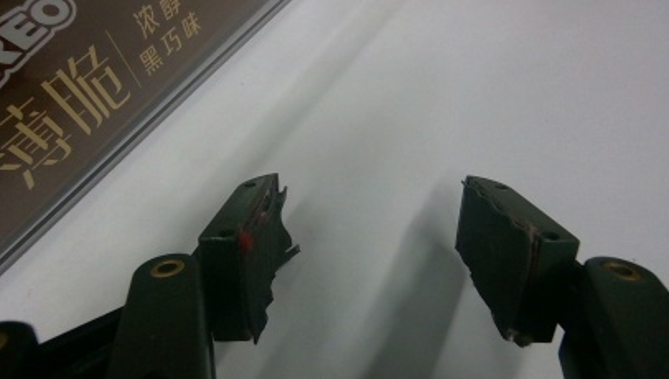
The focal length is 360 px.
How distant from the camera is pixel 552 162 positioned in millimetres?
128

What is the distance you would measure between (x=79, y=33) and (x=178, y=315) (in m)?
0.076

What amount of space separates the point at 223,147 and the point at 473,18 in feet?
0.400

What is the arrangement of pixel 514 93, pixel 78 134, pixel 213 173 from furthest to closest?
1. pixel 514 93
2. pixel 213 173
3. pixel 78 134

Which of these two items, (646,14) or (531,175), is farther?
(646,14)

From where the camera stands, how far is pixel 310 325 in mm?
101

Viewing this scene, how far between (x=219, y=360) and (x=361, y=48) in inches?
4.83

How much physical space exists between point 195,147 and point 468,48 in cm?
11.7

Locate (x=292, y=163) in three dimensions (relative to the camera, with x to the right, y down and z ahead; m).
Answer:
(-0.014, -0.009, 0.122)

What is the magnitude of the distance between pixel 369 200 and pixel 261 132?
45 mm

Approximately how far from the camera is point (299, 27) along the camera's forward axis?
0.491ft

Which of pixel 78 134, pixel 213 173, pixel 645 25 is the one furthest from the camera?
pixel 645 25

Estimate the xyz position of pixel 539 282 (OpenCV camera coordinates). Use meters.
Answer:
(0.036, 0.016, 0.063)

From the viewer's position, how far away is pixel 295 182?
4.71 inches

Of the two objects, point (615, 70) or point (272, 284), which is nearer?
point (272, 284)

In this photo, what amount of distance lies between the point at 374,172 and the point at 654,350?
0.285 feet

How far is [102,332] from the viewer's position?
0.205ft

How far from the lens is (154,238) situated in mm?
109

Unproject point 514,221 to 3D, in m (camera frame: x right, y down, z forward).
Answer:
(0.035, 0.006, 0.068)

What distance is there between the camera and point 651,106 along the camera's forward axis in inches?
5.57

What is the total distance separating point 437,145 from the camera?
0.422ft

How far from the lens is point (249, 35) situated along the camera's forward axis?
0.144 m

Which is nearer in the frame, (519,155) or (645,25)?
(519,155)
